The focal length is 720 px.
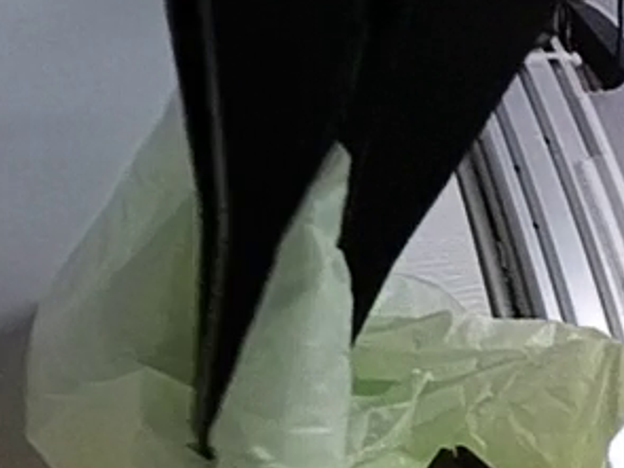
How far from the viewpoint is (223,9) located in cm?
7.1

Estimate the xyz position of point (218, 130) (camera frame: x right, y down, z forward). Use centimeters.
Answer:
(-1.0, -1.1, 7.7)

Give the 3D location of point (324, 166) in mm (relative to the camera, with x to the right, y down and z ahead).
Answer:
(1, -7, 78)

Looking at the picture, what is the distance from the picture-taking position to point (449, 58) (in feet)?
0.254

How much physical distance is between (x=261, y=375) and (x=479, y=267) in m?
0.359

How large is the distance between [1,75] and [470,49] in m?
0.429

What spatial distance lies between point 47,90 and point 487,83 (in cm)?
41.0

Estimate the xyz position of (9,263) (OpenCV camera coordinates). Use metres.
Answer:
(-0.167, 0.019, 0.379)

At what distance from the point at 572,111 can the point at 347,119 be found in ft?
1.432

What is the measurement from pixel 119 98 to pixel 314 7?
393 millimetres

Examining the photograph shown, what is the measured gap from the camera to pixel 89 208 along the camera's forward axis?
0.401m

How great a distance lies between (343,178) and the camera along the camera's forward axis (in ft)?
0.257

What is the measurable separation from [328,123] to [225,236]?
17 millimetres

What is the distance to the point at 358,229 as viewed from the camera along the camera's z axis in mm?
83

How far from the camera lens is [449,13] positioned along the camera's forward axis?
0.246 feet

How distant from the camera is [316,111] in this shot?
0.250 ft

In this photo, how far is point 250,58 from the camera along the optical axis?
7.3 cm

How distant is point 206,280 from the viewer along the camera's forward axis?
8.9 cm
